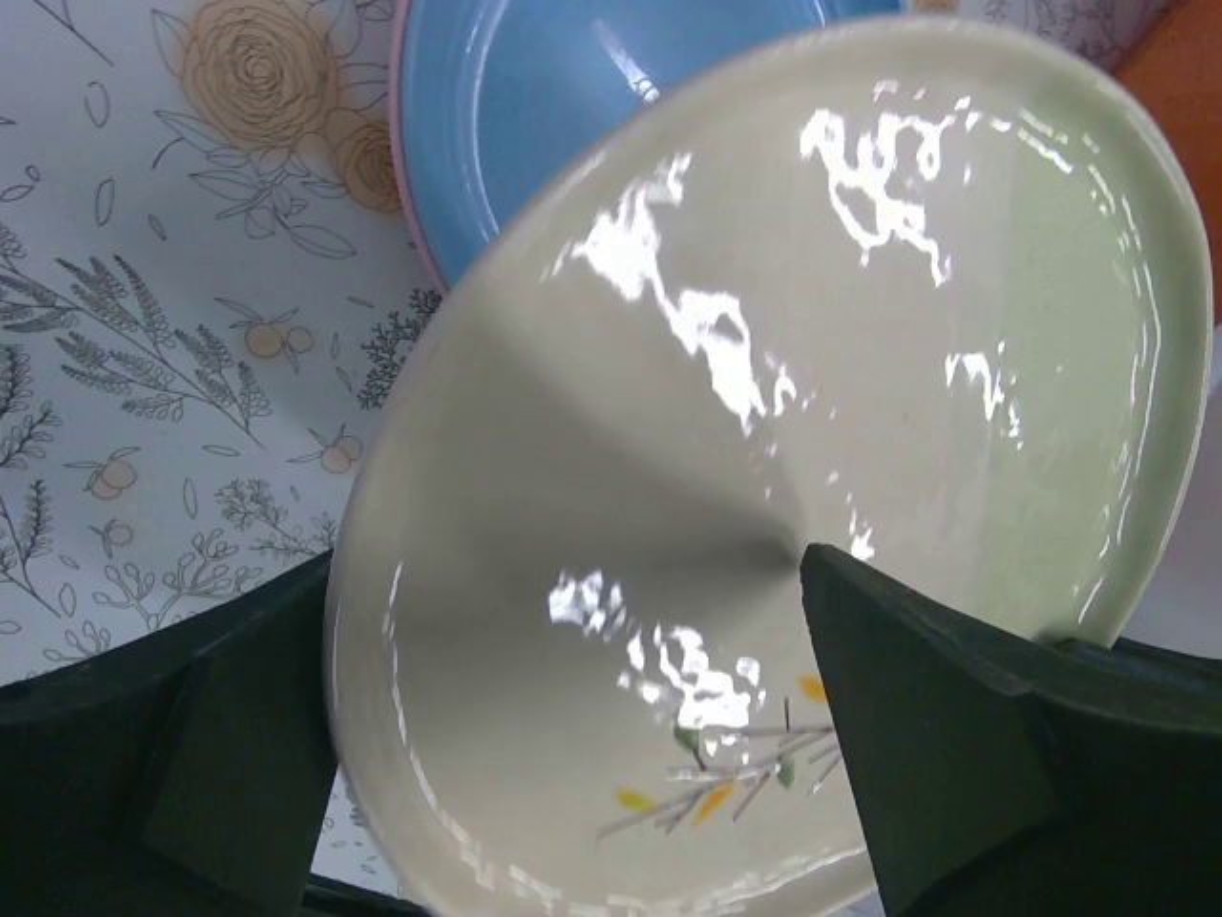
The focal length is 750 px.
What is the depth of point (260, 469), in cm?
25.1
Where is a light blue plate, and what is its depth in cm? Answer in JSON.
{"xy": [516, 85], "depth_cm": 23.6}
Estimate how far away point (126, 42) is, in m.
0.195
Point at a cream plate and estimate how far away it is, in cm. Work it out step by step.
Position in the image: (871, 297)
Edge pixels: (392, 858), (1133, 106)
Size in pixels = sqrt((1133 - 392)**2 + (858 - 106)**2) = 1056 px
Physical size ~ 19.2 cm
Distance from the camera = focal length * physical size / size in pixels = 750 * 19.2 / 1056 = 13.6 cm
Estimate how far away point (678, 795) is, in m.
0.169
